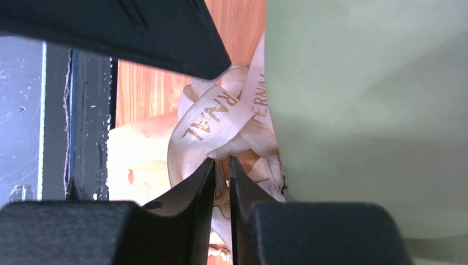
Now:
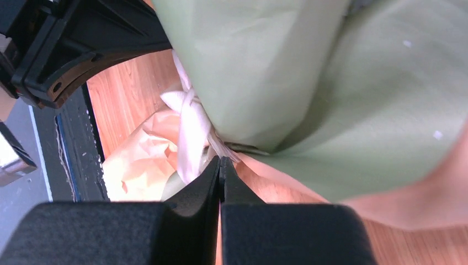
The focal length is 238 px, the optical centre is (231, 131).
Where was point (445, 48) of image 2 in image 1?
out of view
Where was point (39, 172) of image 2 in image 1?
[36, 105]
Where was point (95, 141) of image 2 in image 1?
[109, 97]
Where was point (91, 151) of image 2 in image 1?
[102, 107]
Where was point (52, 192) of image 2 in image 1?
[45, 134]
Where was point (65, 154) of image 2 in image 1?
[71, 97]
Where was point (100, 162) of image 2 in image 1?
[109, 124]
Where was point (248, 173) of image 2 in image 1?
hidden
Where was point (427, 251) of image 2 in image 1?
out of view
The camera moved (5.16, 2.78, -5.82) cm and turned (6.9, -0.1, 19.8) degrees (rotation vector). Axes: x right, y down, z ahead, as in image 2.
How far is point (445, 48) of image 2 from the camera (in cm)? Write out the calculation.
Same point in image 1: out of view, so can't triangulate
Estimated depth: about 17.0 cm
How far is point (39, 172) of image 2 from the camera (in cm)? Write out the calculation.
Same point in image 1: (36, 105)
Lens distortion: small
Without the rotation = (36, 105) rotated by (-6.9, 0.1, -19.8) degrees = (42, 201)
Shift in y = 201 - 172 = 29 px
Pixels from centre = 201 - 131 = 70 px
Depth = (focal length * move down - pixels from centre * move ahead) / shift = (238 * 2.78 - 70 * (-5.82)) / 29 = (661.64 - (-407.4)) / 29 = 1069.04 / 29 = 36.9 cm
